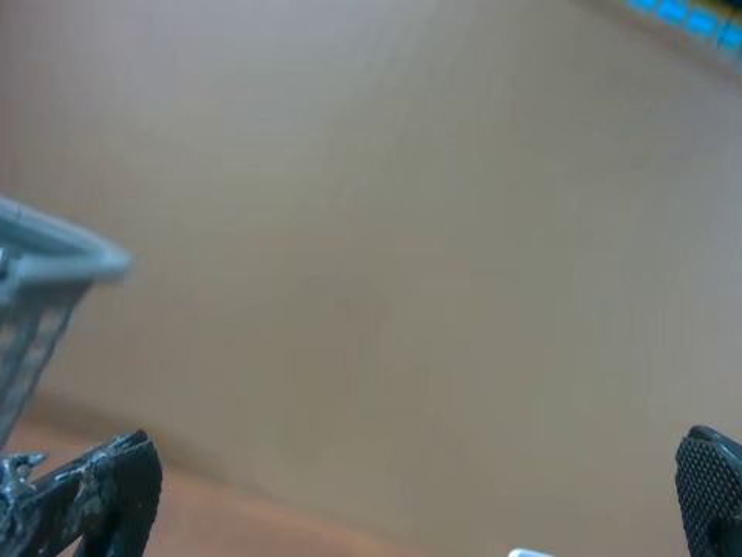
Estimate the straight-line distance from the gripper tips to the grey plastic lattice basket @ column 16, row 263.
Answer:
24.9 cm.
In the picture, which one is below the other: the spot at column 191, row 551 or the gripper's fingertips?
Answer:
The spot at column 191, row 551.
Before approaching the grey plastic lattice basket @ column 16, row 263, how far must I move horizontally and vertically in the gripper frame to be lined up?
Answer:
Left by 19.8 cm, then down by 2.7 cm.
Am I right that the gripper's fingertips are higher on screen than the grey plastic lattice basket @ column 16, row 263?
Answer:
No.
